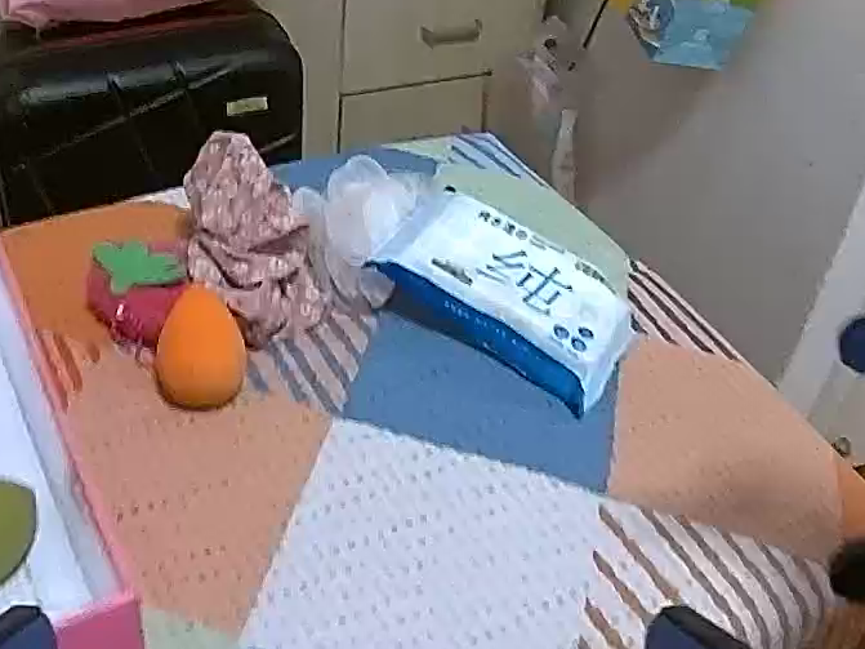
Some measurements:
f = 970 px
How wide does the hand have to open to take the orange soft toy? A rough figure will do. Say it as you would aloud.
Four centimetres.

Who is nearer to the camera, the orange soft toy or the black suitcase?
The orange soft toy.

